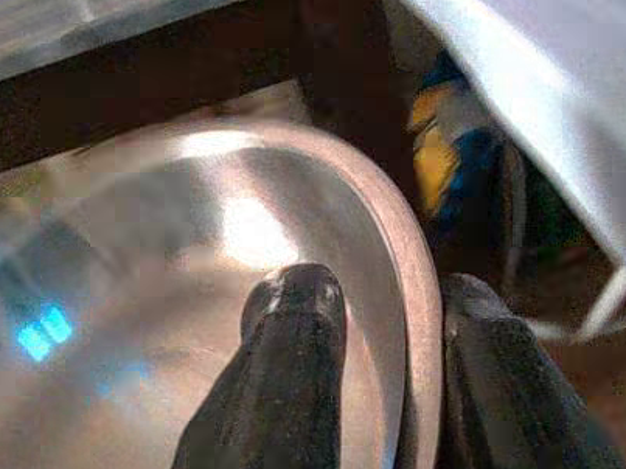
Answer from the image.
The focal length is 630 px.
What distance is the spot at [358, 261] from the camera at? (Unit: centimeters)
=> 12.9 centimeters
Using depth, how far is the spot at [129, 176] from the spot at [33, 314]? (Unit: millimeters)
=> 51 millimeters
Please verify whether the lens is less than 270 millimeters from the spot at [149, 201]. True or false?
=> true
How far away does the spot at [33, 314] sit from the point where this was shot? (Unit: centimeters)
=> 18.6 centimeters
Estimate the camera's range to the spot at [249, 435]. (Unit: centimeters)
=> 6.3 centimeters
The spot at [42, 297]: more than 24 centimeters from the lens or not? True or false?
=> false
